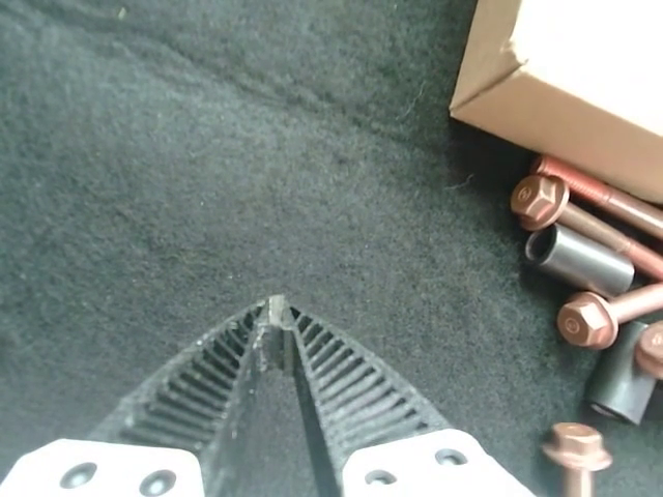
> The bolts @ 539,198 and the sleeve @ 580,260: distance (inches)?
About 0.9 in
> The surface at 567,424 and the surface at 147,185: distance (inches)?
About 5.8 in
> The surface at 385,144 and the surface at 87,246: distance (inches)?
About 3.5 in
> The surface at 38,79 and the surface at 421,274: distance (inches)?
About 4.6 in
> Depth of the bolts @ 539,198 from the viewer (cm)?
About 14.5 cm
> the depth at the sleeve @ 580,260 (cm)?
About 14.6 cm
